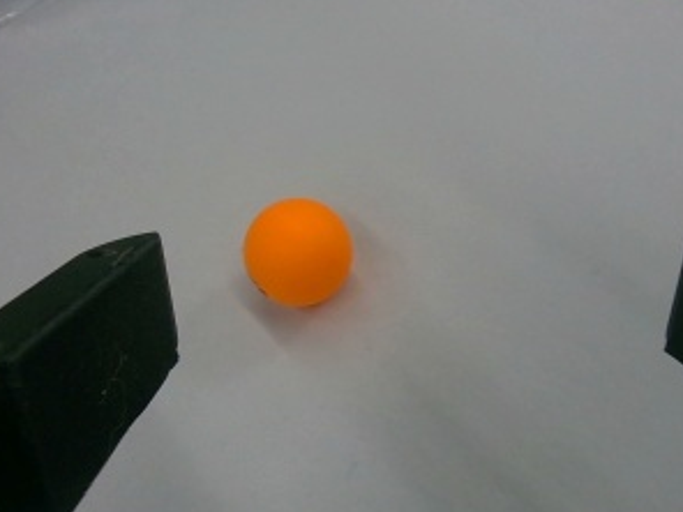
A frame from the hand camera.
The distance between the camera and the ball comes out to 7 inches.
